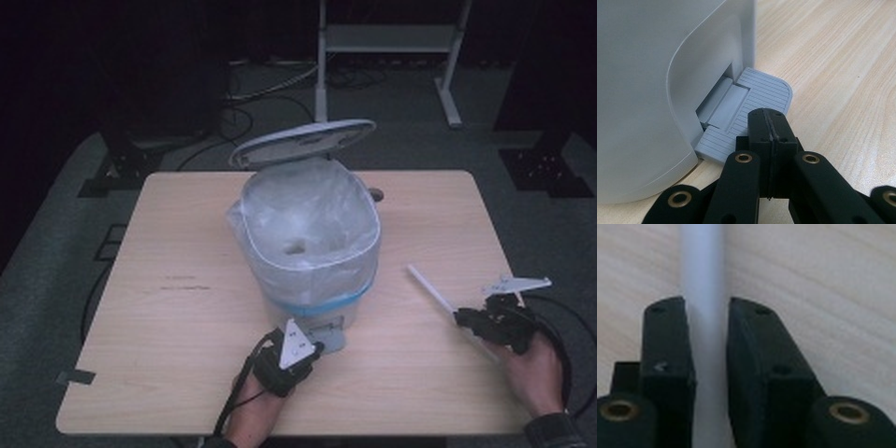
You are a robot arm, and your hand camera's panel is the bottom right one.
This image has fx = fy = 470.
What depth does the camera see the spot at (798, 418) at?
=> About 75 mm.
What's the camera's distance to the spot at (701, 429)?
=> About 92 mm.
Tell me how far into the scene the spot at (707, 317) sits, measured from the camera.
=> About 102 mm.
Which of the spot at (796, 412) and the spot at (714, 339) is at the front, depth-wise?
=> The spot at (796, 412).
What depth would a depth sensor at the camera report for the spot at (679, 423)?
=> About 74 mm.
depth from camera for the spot at (729, 429)
=> About 94 mm.
